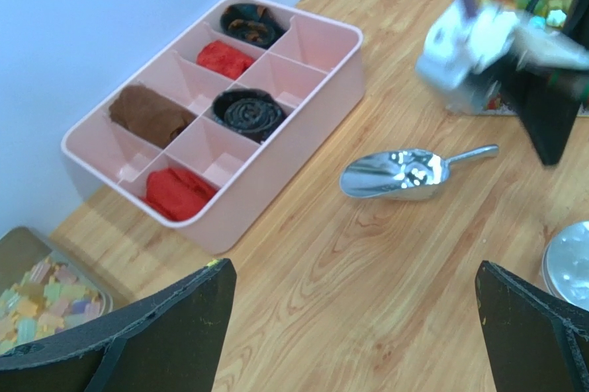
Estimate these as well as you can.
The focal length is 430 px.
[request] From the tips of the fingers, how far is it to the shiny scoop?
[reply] Approx. 27.8cm
